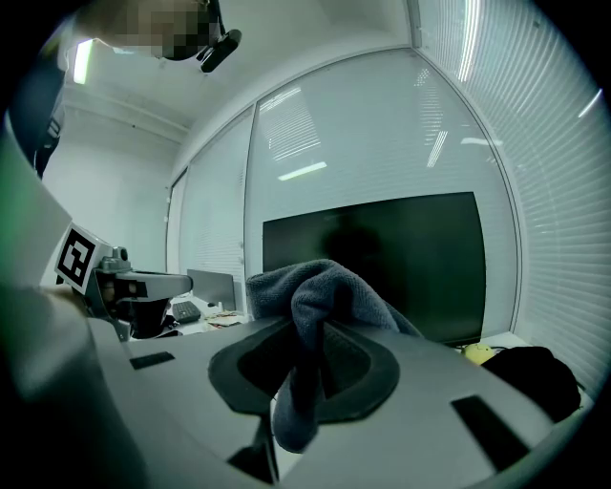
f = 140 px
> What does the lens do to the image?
Strong fisheye distortion, dark corners
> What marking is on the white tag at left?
A black-and-white square fiducial pattern
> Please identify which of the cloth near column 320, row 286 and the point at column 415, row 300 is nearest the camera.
the cloth near column 320, row 286
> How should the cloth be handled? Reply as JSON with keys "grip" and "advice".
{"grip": "pinch a fold between the jaws", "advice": "lift slowly and keep the loose ends from snagging"}
